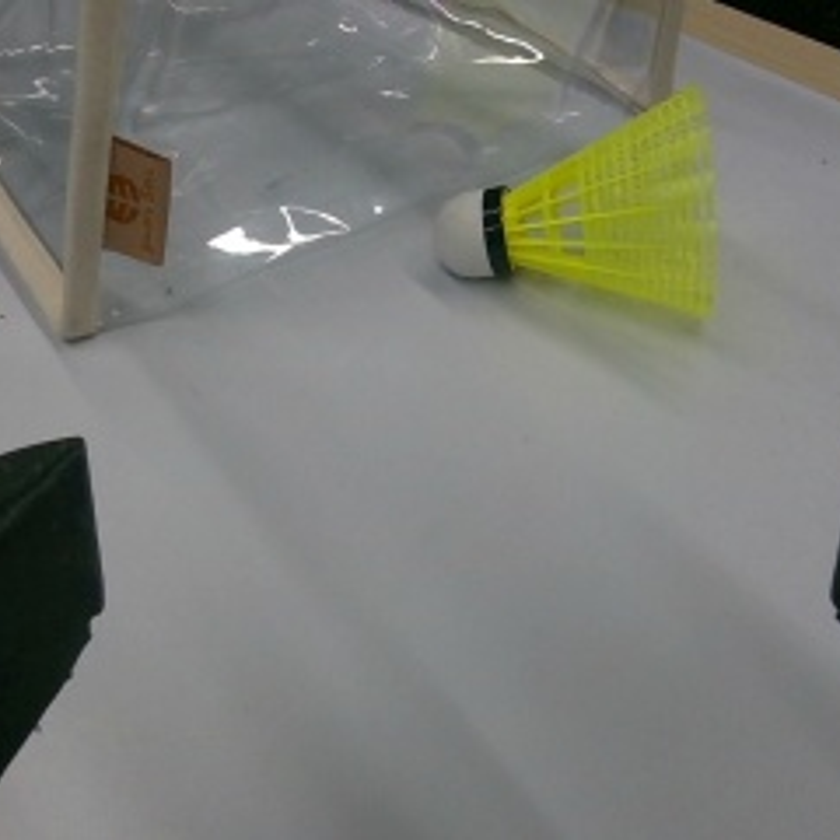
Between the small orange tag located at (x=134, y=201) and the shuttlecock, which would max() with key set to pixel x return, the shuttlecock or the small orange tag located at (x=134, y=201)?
the shuttlecock

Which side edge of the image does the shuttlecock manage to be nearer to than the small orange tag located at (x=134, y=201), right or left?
right

